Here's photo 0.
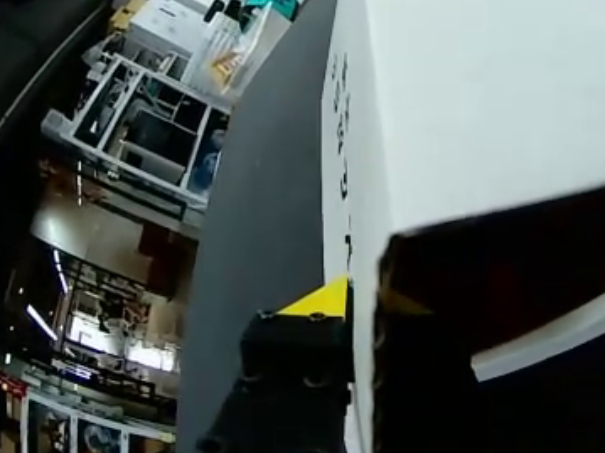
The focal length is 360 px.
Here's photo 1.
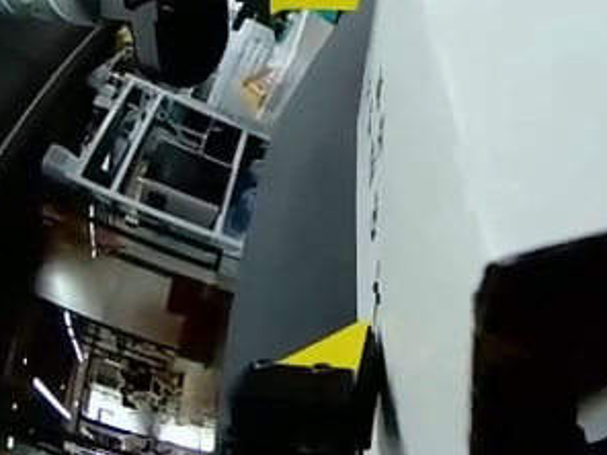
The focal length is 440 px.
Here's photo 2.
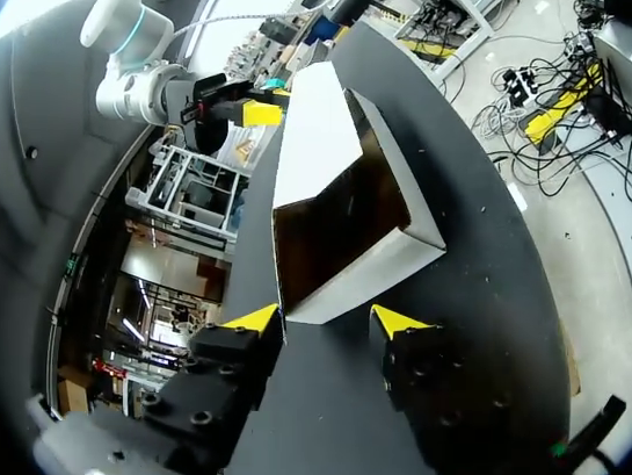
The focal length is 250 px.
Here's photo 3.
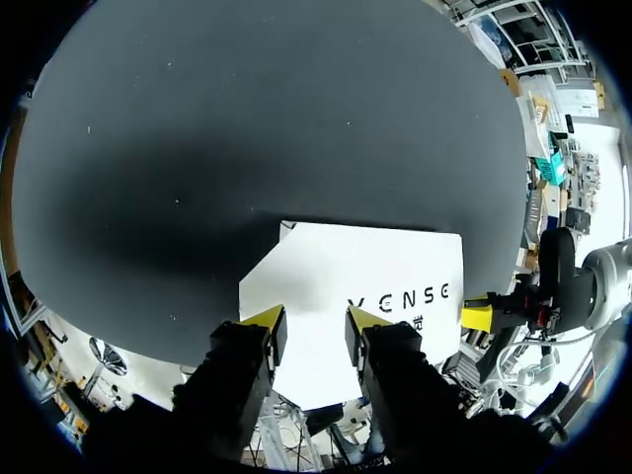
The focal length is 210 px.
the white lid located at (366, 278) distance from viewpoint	0.16 metres
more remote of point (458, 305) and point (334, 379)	point (458, 305)
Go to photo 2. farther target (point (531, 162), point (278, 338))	point (531, 162)
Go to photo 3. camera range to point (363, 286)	0.16 metres
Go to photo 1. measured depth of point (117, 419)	5.18 metres
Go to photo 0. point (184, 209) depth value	3.05 metres
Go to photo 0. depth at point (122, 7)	3.80 metres
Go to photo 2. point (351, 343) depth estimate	0.17 metres
